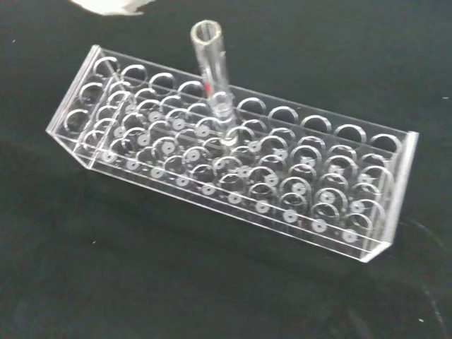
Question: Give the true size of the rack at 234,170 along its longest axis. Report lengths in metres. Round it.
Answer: 0.25 metres

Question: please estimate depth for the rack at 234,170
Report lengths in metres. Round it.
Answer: 0.37 metres

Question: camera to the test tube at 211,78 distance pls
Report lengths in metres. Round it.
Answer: 0.27 metres

